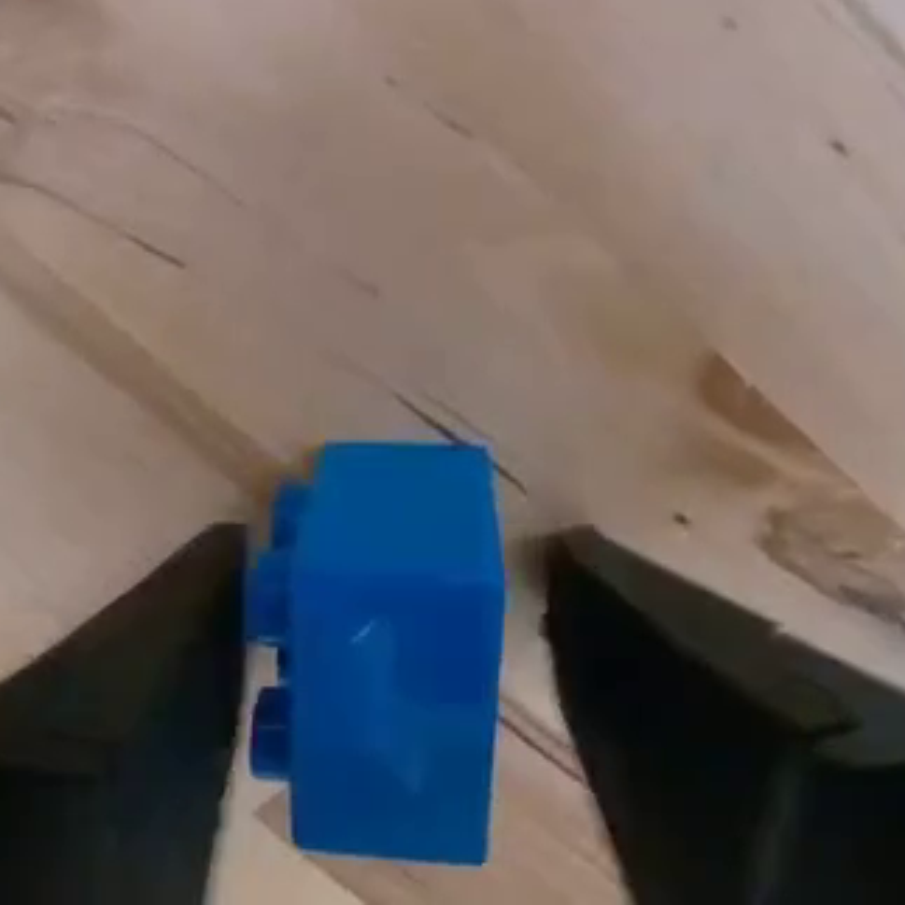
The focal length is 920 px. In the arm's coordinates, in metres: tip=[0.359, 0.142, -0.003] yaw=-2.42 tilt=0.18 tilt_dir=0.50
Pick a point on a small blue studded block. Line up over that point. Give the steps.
Small blue studded block: at (385, 640)
Spot straight below the gripper: (407, 558)
Offset right in the picture ≈ 0.000 m
Offset up in the picture ≈ 0.003 m
Picture right, in the arm's axes = (cos(yaw), sin(yaw)) = (cos(-2.42), sin(-2.42)) = (-0.751, -0.661)
Picture up, in the arm's axes = (-sin(yaw), cos(yaw)) = (0.661, -0.751)
Move = offset right × picture right + offset up × picture up = 0.000 × (-0.751, -0.661) + 0.003 × (0.661, -0.751) = (0.002, -0.002) m
Goal = tip + move = (0.359, 0.142) + (0.002, -0.002) = (0.361, 0.140) m
Distance to move = √(0.002² + (-0.002)²) = 0.003 m
Lined up already (within 0.02 m)? 0.003 < 0.02, so yes
